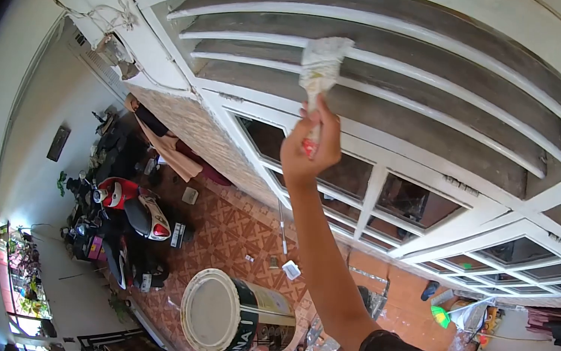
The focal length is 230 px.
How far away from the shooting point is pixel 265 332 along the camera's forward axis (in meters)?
0.23

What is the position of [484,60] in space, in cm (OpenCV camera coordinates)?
(23.0, -14.2, 16.4)

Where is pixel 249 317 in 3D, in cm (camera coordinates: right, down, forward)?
(-3.9, 15.5, 21.9)

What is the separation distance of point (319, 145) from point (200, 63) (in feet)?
1.56

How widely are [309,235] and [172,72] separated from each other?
68.5 cm

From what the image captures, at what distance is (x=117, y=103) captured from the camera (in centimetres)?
277.5

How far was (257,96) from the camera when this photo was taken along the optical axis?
51.5 cm

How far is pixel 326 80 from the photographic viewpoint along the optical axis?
300 mm

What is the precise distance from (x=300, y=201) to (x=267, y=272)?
2.12 m

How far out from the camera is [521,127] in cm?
18.7

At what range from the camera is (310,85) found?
1.022 ft

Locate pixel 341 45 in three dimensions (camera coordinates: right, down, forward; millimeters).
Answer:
(81, -191, 289)

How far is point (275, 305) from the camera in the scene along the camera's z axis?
0.27 m

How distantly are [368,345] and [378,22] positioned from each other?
437 mm

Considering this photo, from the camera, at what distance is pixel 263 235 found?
94.55 inches

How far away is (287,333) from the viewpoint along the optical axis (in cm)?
26.8
